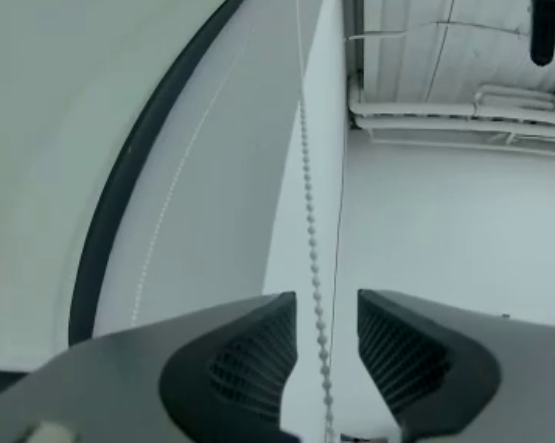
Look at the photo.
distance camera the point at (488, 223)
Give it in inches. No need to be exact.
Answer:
56 inches.
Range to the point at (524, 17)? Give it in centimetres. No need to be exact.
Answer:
64 centimetres.
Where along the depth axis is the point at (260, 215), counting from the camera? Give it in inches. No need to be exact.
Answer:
10 inches.
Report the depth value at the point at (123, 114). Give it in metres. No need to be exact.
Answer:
0.31 metres.
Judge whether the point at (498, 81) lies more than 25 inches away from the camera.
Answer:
Yep.
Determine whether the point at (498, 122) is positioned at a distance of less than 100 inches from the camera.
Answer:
Yep.
